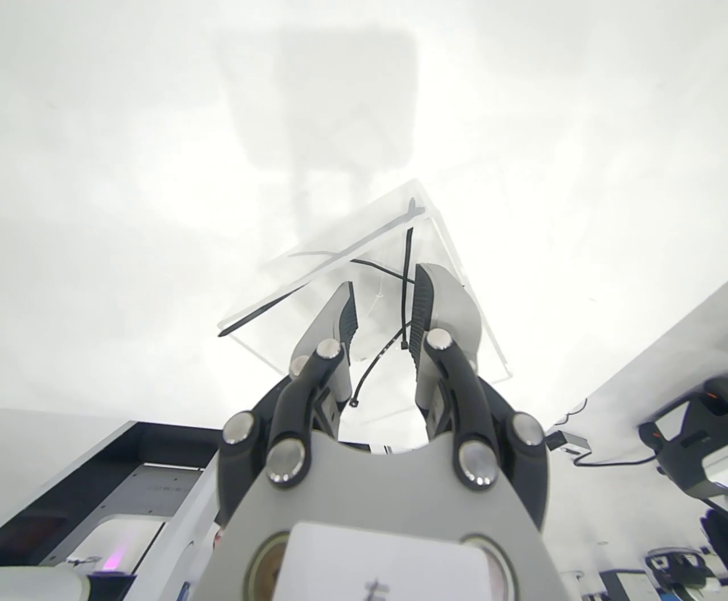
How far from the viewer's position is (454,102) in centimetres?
9.3

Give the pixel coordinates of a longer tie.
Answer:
[256,313]

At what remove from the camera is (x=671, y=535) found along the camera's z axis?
2.704 m

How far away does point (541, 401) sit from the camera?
0.664 ft

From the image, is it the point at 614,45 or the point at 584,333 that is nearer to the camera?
the point at 614,45

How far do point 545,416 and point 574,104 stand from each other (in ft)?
0.751

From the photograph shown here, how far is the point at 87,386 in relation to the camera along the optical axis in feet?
0.614

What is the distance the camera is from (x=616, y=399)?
4.500 ft

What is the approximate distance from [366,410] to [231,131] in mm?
203

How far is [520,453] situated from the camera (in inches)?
2.44

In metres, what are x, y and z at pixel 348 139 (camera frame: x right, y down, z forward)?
(-0.015, -0.056, 0.099)

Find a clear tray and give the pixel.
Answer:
(449, 250)

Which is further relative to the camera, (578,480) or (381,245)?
(578,480)

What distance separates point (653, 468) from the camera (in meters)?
1.819

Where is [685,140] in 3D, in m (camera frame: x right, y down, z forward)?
(0.120, -0.056, 0.100)

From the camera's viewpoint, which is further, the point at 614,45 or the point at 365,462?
the point at 614,45

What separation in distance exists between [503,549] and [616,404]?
6.365 ft

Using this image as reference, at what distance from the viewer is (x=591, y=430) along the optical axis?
60.89 inches

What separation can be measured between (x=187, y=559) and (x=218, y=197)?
1.794 ft
